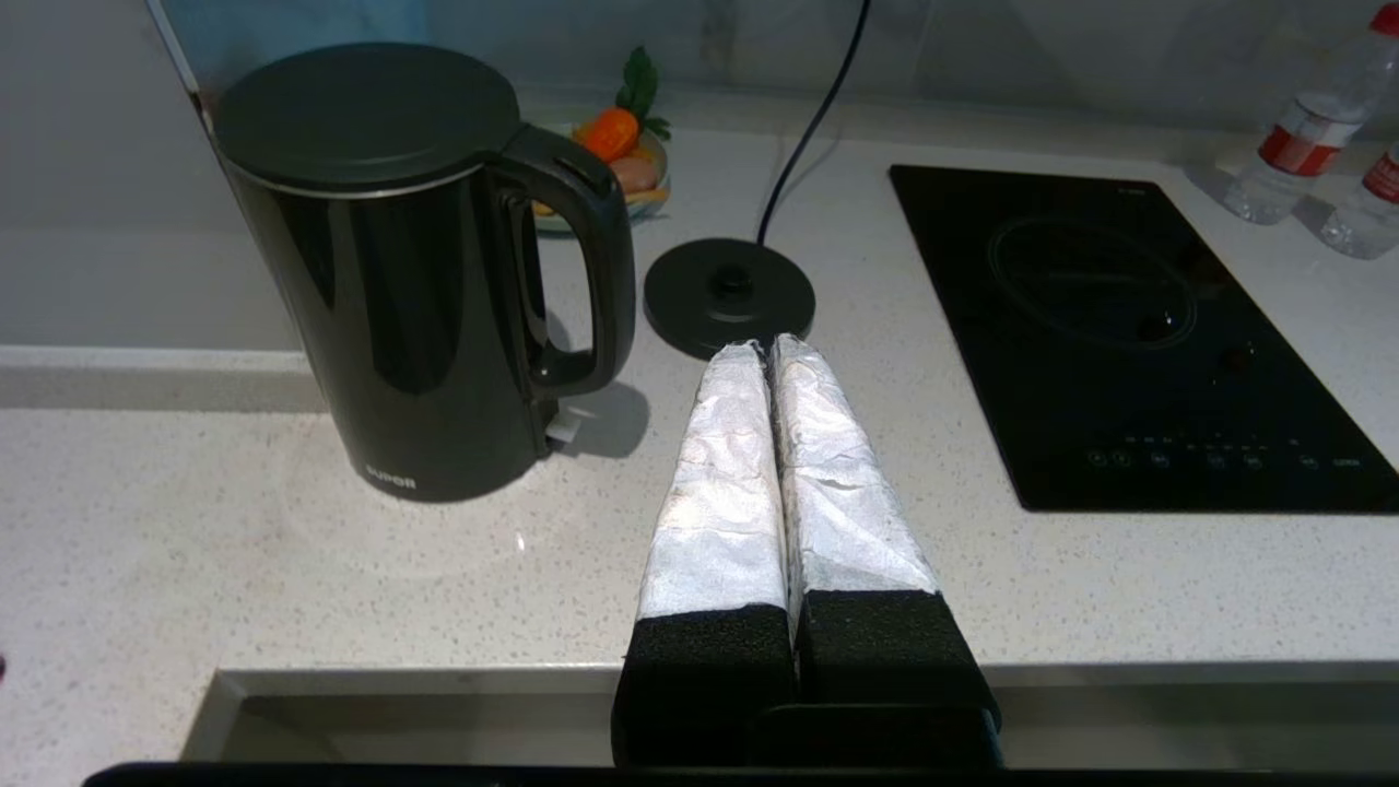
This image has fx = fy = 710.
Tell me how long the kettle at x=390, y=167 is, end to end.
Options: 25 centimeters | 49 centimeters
25 centimeters
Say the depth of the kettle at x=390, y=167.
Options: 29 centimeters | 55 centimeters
29 centimeters
